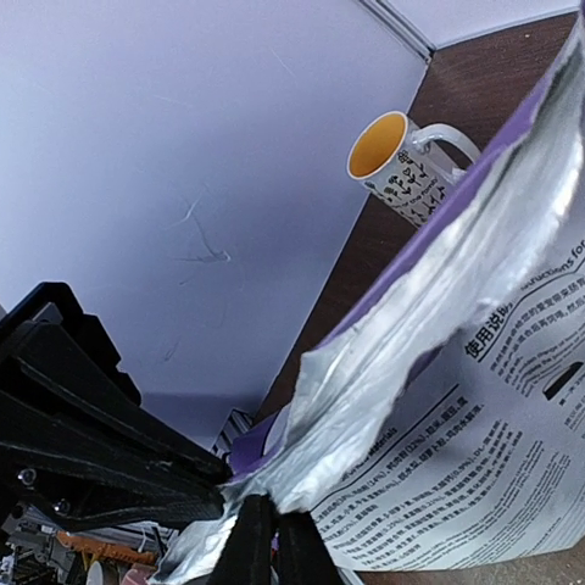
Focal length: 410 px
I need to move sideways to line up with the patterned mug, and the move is 0.121 metres right.
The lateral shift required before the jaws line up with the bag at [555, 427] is 0.112 metres right.
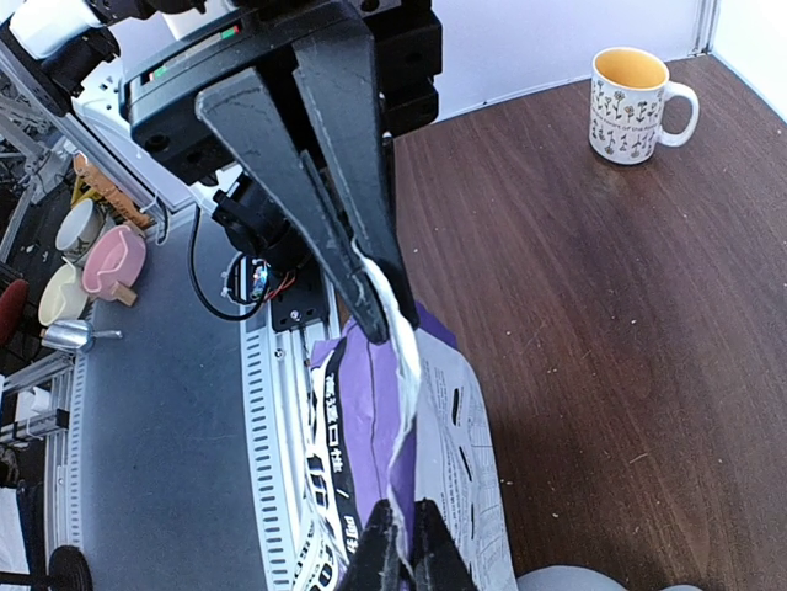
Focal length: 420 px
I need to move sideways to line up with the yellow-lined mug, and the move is 0.241 metres right.
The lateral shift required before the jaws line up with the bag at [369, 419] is 0.011 metres left.
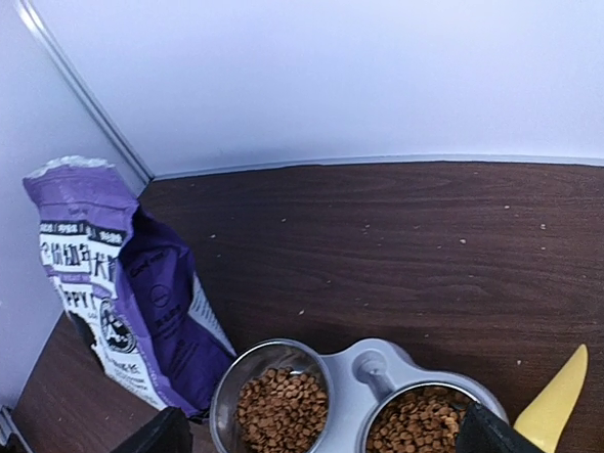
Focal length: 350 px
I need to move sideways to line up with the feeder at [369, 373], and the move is 0.047 metres right.
